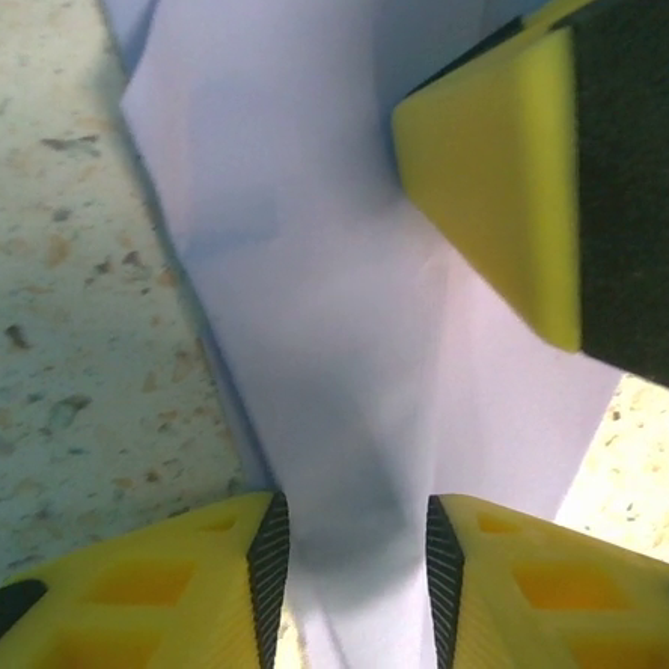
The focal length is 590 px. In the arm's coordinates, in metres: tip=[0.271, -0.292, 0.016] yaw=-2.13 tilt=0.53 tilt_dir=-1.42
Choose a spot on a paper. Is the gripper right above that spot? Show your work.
Paper: pixel (318, 293)
Going straight down, the gripper lands at: (340, 504)
Offset right in the picture ~ -0.004 m
Offset up in the picture ~ 0.036 m
Picture right, in the arm's axes = (cos(yaw), sin(yaw)) = (cos(-2.13), sin(-2.13)) = (-0.531, -0.848)
Picture up, in the arm's axes = (-sin(yaw), cos(yaw)) = (0.848, -0.531)
Move = offset right * picture right + offset up * picture up = -0.004 * (-0.531, -0.848) + 0.036 * (0.848, -0.531) = (0.033, -0.016) m
Goal = tip + move = (0.271, -0.292) + (0.033, -0.016) = (0.304, -0.308) m
Distance to move = sqrt(0.033**2 + (-0.016)**2) = 0.037 m
Lined up (within 0.02 m)? 0.037 >= 0.02, so no
